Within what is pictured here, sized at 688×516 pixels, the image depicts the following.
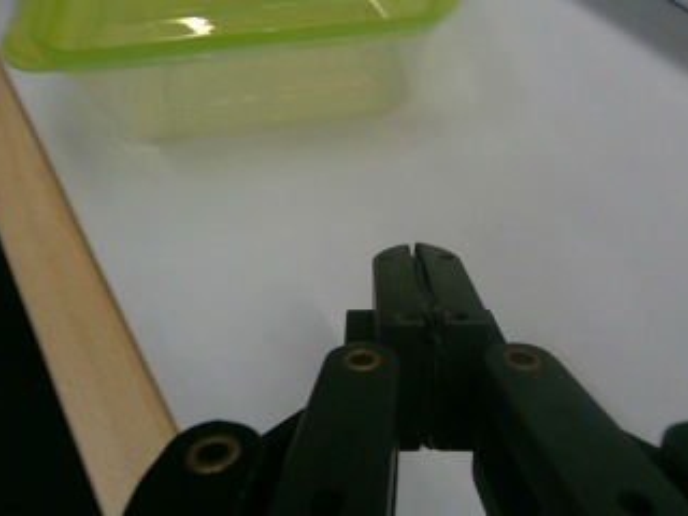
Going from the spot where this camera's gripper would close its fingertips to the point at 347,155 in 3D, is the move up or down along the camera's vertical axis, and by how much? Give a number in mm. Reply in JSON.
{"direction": "up", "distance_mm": 50}

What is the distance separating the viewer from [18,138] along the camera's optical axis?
0.232 metres

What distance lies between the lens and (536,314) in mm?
159

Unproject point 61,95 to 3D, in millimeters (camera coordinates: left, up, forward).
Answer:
(130, 75, 223)

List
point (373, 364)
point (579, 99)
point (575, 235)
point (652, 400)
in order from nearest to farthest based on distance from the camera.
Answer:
point (373, 364)
point (652, 400)
point (575, 235)
point (579, 99)

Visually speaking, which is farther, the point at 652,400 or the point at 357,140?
the point at 357,140

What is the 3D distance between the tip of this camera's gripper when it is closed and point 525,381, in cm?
5.0

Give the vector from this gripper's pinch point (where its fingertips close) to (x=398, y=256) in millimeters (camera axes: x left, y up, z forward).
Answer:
(3, 7, -5)

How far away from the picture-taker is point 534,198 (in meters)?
0.183

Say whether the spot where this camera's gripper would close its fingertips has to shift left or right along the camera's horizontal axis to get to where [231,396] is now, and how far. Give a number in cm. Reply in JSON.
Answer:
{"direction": "left", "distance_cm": 5.2}

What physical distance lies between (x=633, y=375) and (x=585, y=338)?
1.8cm

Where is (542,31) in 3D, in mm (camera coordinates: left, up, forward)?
(-102, 117, 232)

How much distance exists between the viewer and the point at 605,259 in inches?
6.62

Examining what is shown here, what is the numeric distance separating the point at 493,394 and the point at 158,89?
8.40 inches

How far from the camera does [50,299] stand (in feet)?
0.588

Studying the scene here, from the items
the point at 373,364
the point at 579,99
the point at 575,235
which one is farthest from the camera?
the point at 579,99

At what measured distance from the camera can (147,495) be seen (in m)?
0.051

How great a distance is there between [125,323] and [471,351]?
0.437ft

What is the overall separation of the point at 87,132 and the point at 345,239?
0.127 meters

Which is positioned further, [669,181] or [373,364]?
[669,181]

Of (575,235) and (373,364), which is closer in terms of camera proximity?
(373,364)

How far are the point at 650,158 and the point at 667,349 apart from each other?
3.40 inches

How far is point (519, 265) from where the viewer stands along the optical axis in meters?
0.169

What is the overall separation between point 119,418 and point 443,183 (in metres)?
0.143

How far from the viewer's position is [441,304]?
82mm

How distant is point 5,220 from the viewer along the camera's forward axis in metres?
0.207

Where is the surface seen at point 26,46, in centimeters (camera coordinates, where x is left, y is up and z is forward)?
(10.7, 7.2, 16.5)
